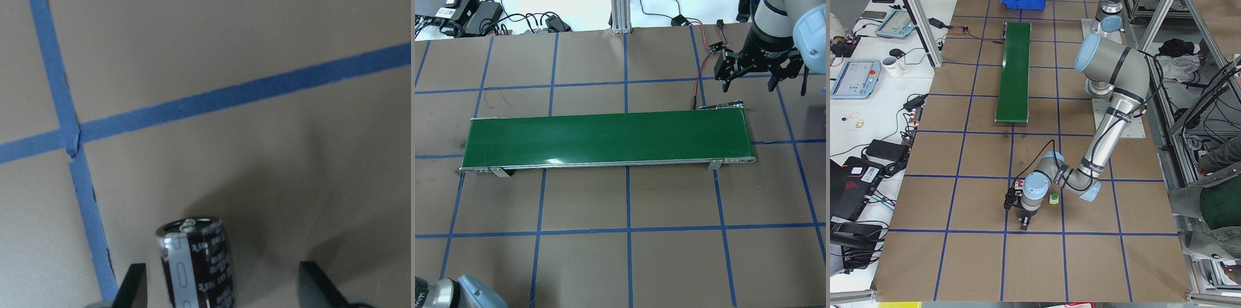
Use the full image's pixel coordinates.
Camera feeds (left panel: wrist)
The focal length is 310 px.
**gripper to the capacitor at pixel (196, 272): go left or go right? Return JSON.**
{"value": "left"}

